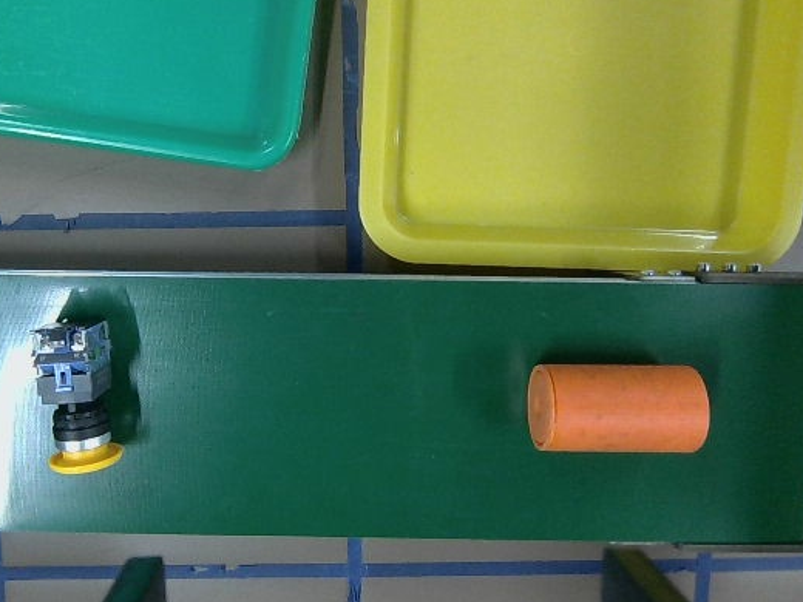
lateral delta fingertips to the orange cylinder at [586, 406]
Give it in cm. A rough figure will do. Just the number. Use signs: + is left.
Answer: -12
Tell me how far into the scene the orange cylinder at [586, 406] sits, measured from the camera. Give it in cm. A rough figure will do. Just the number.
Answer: 37
